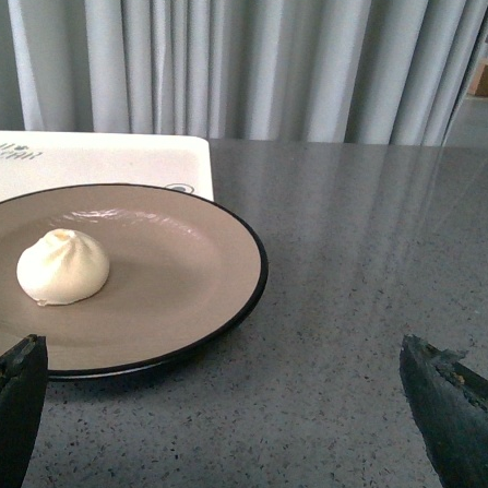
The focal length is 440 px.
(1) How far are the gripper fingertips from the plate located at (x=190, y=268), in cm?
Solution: 21.8 centimetres
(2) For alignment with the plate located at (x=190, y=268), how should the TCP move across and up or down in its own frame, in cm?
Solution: left 0.1 centimetres and down 10.0 centimetres
